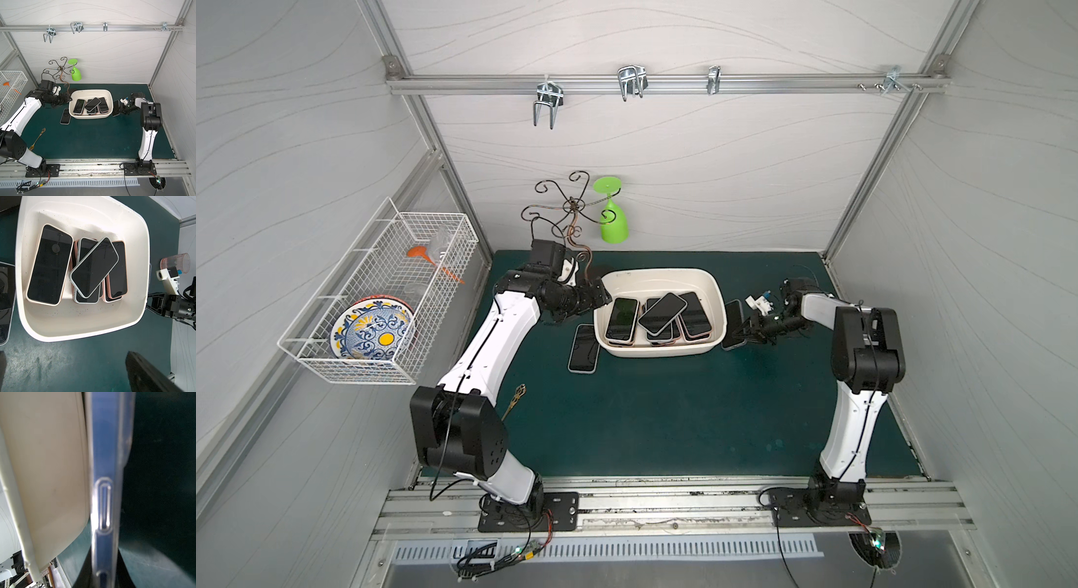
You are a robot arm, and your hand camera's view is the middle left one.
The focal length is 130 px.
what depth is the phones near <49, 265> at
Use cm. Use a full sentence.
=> The z-distance from the camera to the phones near <49, 265> is 24.2 cm.
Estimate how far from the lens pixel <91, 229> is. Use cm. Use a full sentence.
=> In this image, the depth of pixel <91, 229> is roughly 35.2 cm.
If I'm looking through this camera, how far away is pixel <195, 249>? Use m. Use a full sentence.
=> The range from the camera to pixel <195, 249> is 0.725 m.
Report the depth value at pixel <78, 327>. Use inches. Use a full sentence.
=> From the lens, pixel <78, 327> is about 11.4 in away.
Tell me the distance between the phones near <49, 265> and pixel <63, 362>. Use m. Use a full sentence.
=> A straight line from the phones near <49, 265> to pixel <63, 362> would be 0.236 m long.
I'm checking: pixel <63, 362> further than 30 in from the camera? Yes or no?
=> No
